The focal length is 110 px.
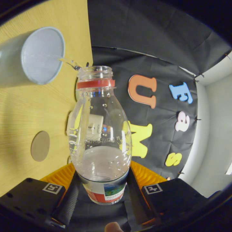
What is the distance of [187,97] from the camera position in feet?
3.780

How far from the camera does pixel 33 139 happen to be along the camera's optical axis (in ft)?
0.682

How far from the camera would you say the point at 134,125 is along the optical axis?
89.5 centimetres

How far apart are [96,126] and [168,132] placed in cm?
111.3

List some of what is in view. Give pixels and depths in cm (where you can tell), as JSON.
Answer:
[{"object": "round brown coaster", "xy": [40, 146], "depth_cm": 23.7}, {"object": "white cup", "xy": [23, 58]}, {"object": "clear plastic bottle", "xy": [100, 129]}, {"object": "wooden table", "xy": [0, 119]}]

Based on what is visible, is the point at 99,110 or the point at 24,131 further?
the point at 24,131

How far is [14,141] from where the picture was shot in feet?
0.450

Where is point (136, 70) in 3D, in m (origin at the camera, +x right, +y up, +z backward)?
(0.210, 0.518, -0.943)

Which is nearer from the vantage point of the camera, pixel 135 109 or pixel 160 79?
pixel 135 109

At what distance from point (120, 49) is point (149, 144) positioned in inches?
44.32

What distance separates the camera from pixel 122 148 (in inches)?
3.49

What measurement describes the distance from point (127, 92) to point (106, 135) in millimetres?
863

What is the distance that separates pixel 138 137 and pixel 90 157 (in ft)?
2.837

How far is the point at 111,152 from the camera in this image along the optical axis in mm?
84

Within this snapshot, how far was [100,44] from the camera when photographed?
0.801 m

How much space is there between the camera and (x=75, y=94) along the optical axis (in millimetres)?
536

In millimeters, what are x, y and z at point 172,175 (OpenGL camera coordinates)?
(798, -889, -1050)

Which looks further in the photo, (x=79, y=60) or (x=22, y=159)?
(x=79, y=60)
